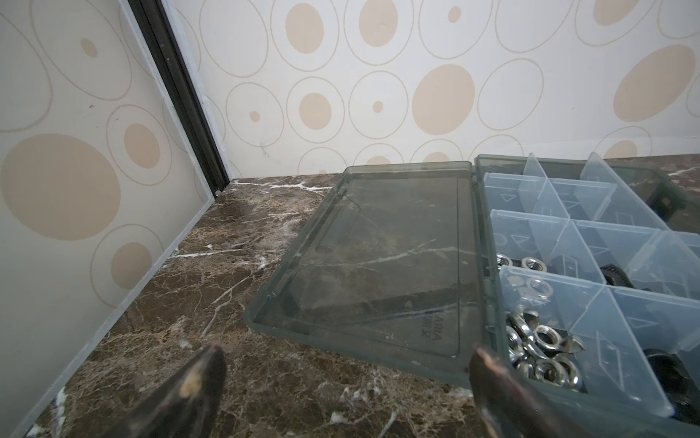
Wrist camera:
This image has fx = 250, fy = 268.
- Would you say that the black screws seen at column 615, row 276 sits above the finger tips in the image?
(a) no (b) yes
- b
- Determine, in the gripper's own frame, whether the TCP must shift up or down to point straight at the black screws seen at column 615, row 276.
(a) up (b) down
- b
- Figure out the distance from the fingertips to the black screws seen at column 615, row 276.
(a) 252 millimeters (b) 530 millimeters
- a
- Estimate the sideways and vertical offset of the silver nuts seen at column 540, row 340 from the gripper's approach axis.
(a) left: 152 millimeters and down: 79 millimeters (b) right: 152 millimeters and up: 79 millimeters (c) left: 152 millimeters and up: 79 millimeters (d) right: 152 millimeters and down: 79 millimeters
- d
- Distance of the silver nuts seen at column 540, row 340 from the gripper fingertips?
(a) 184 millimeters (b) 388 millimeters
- a
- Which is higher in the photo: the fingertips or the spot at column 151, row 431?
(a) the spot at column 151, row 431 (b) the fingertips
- b
